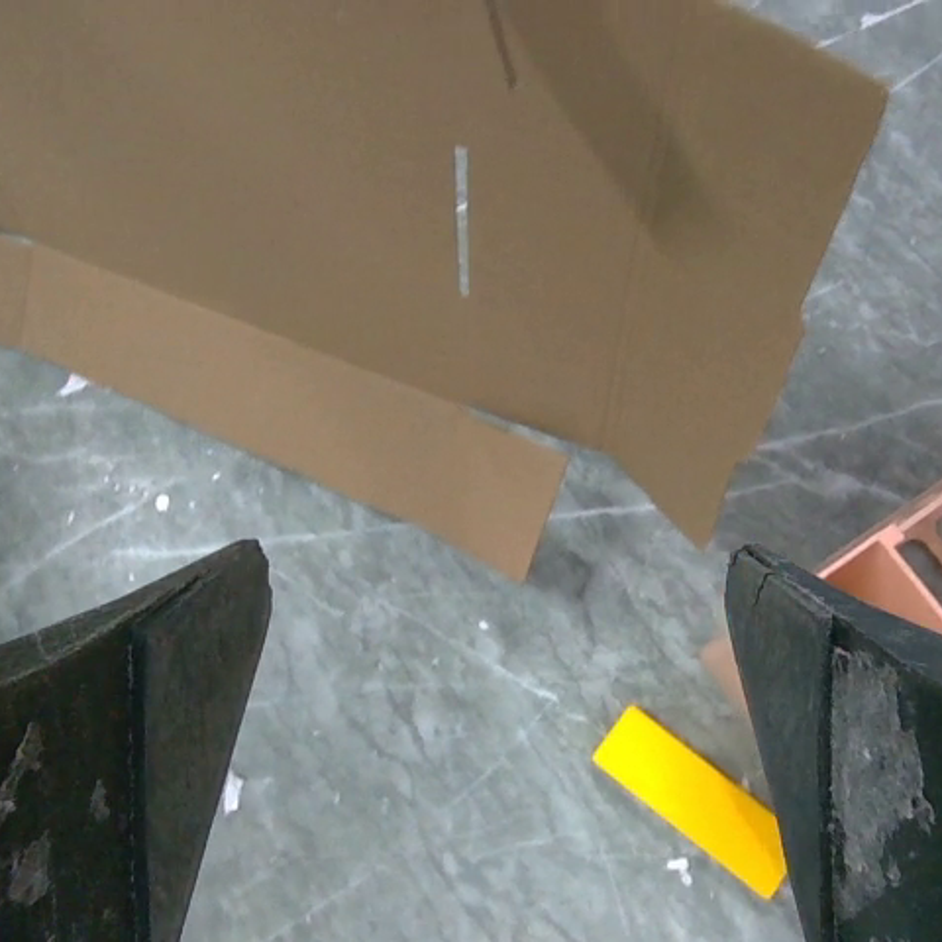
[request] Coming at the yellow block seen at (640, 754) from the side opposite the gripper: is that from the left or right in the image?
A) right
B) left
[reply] A)
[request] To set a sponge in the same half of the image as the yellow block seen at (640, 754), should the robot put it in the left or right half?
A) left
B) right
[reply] B)
